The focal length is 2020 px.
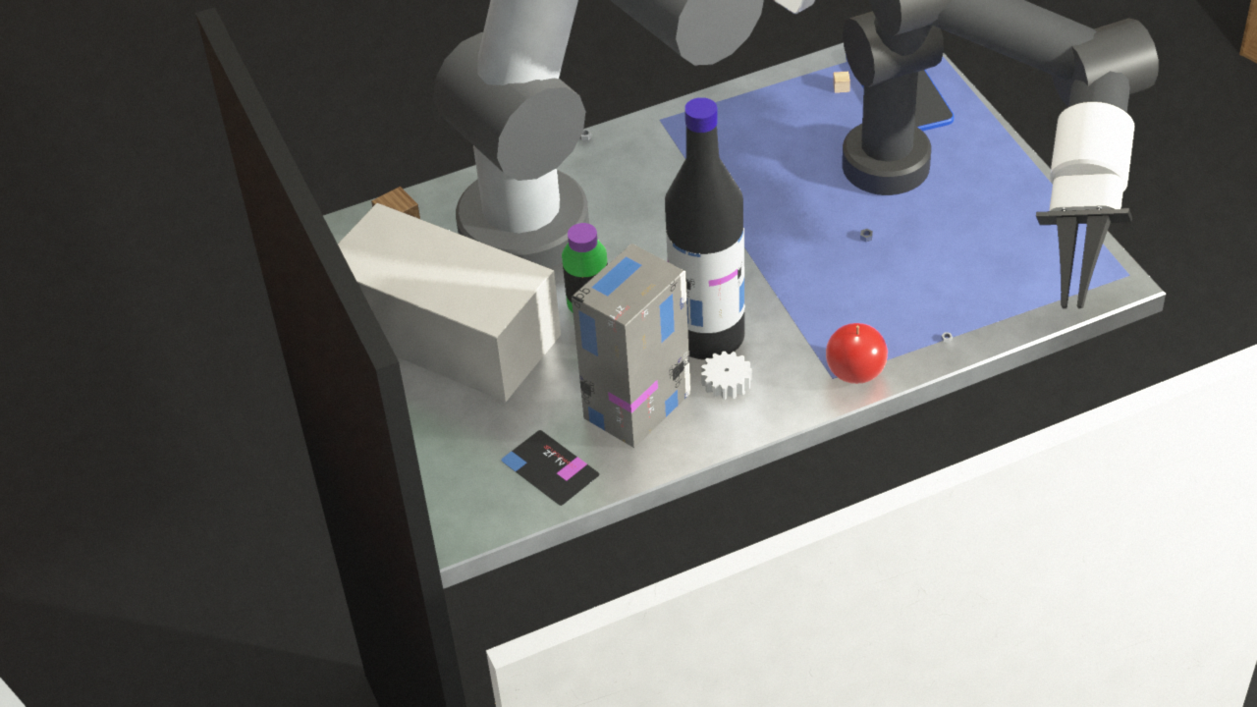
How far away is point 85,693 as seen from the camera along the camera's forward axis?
2.85 metres

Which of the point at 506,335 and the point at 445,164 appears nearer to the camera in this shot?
the point at 506,335

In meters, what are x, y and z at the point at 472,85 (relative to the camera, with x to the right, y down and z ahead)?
(-0.157, -0.270, 2.038)

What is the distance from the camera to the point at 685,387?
2.01m

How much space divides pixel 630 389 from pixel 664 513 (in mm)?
1123

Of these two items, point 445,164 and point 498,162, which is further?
point 445,164

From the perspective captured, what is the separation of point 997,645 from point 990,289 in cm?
39.0

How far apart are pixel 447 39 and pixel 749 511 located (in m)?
1.28

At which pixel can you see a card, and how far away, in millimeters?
[550,467], 1970 millimeters

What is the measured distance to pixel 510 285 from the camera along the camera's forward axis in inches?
79.24

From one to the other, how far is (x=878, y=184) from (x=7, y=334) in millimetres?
1749

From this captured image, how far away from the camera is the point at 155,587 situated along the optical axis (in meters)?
2.98

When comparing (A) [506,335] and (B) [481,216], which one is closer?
(A) [506,335]

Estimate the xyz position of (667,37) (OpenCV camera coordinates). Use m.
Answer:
(0.037, -0.304, 1.944)

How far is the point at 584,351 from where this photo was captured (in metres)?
1.93

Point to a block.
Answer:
(841,81)

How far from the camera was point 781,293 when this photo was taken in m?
2.12

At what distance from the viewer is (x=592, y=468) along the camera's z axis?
196.7cm

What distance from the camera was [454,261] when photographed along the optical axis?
6.693 feet
